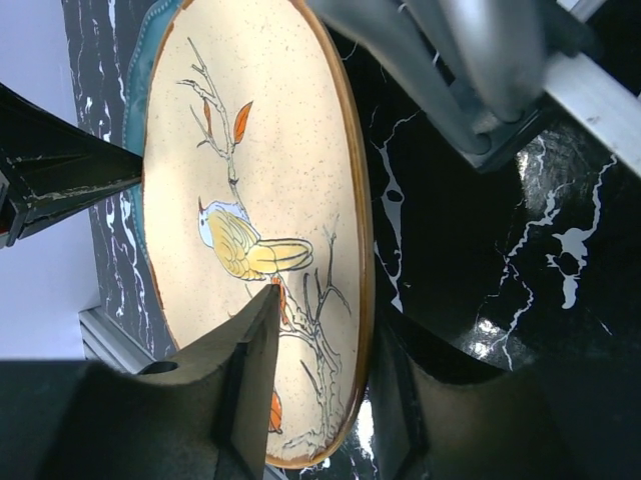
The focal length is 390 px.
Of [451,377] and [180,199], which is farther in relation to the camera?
[180,199]

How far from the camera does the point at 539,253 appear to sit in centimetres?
12.8

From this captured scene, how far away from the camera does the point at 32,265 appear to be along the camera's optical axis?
1.563 feet

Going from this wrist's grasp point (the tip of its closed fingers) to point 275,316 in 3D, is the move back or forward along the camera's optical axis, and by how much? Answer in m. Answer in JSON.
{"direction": "back", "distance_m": 0.023}

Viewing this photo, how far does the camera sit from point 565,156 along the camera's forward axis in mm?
118

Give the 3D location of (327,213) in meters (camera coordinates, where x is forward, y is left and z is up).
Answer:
(0.133, -0.001, 0.010)

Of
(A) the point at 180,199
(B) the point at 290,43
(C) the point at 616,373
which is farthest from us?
(A) the point at 180,199

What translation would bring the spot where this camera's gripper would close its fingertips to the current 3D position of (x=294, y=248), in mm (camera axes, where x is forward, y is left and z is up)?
(1, 10, 18)

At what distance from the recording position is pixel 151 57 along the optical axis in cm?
22.7

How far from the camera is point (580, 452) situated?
1.16 inches

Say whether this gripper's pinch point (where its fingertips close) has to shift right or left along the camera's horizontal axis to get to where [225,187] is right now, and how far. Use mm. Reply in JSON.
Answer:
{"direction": "left", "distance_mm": 44}

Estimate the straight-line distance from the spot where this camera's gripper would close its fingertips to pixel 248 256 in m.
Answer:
0.044

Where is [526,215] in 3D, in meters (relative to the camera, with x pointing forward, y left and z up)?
(0.129, -0.067, 0.010)

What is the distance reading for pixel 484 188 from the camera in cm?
13.6

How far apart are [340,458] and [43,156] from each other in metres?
0.222

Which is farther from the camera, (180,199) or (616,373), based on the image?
(180,199)

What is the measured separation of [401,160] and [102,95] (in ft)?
1.002

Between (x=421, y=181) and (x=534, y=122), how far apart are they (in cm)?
7.8

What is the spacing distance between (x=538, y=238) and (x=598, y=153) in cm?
3.0

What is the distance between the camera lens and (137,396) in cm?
4.2

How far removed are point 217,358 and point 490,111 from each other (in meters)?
0.071

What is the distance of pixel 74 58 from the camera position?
14.40 inches

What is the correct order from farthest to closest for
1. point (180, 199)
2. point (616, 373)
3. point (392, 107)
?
point (180, 199) → point (392, 107) → point (616, 373)

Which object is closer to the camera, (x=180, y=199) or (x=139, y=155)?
(x=180, y=199)

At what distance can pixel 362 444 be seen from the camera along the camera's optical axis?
0.203 metres

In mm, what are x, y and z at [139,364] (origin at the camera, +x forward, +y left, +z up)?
(425, 202, -131)

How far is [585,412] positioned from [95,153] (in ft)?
0.810
